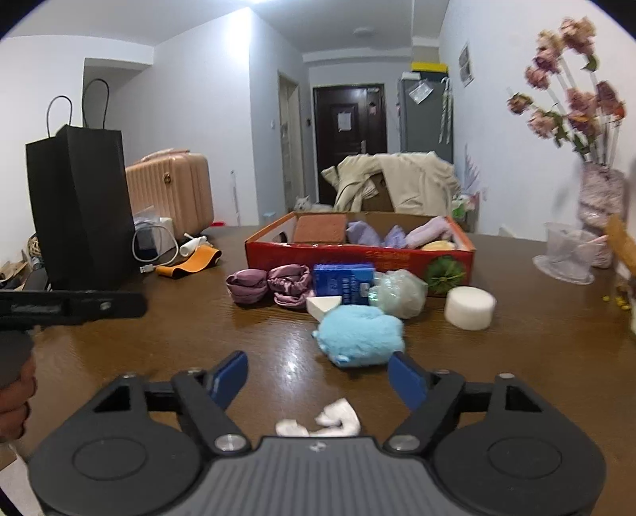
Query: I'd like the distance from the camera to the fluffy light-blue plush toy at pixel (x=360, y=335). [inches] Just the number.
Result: 10.6
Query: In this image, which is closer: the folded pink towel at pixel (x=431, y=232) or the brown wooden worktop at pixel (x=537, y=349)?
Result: brown wooden worktop
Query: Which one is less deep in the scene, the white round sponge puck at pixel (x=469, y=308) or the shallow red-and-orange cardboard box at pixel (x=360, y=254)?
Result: white round sponge puck
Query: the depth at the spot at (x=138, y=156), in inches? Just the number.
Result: 116.5
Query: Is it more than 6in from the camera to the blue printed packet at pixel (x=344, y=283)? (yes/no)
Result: Yes
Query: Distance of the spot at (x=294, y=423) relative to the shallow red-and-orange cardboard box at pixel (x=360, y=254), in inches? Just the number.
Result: 9.8
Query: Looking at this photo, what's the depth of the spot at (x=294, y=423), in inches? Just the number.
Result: 8.0
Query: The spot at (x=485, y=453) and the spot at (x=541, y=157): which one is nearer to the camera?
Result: spot at (x=485, y=453)
